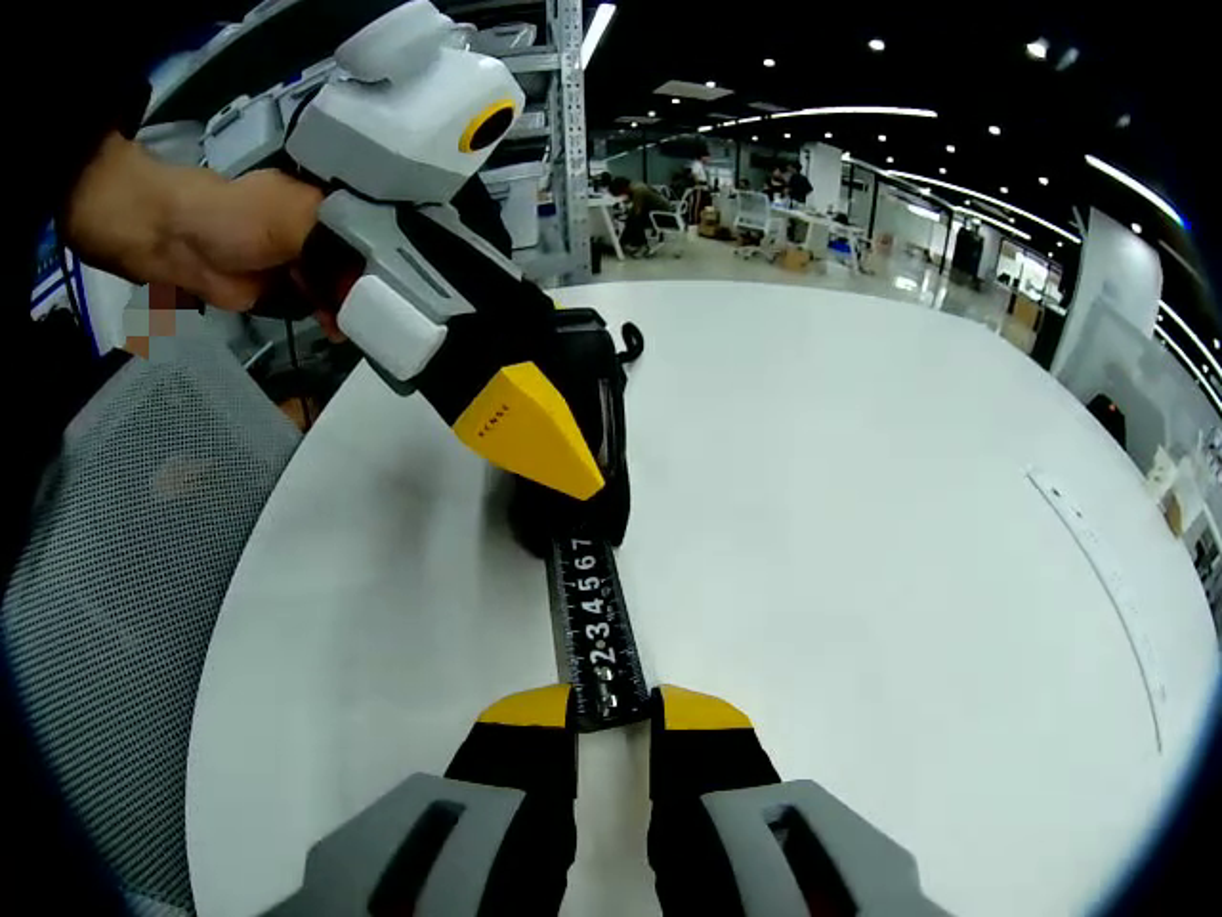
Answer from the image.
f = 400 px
Tell me if the tape measure seen at x=592, y=625 would slide into a 50 mm opening without touching the sides. Answer yes or no.
=> Yes
What depth does the camera see the tape measure seen at x=592, y=625 at?
=> 132 mm
